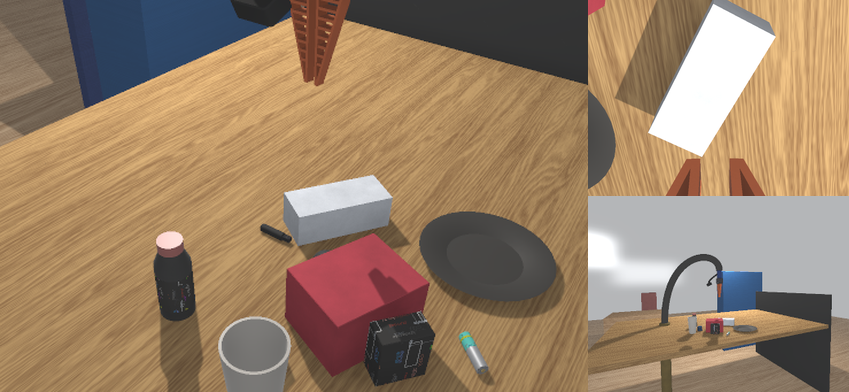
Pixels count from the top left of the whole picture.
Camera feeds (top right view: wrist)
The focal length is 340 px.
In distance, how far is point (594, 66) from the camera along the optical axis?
1.197ft

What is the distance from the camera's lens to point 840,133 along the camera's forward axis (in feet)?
1.29

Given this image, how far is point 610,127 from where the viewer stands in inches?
15.03

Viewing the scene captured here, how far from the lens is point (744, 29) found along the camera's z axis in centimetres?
29.1

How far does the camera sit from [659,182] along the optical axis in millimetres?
433

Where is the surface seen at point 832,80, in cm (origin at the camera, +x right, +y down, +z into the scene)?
(12.2, -1.9, 36.5)

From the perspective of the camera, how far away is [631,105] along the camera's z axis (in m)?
0.39

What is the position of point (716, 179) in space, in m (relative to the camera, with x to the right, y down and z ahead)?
(-0.003, 0.103, 0.429)

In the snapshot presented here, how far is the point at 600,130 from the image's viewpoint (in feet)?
1.27

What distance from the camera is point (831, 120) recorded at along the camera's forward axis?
15.22 inches

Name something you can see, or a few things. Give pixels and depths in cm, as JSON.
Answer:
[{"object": "block", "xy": [711, 75], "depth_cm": 31.0}]
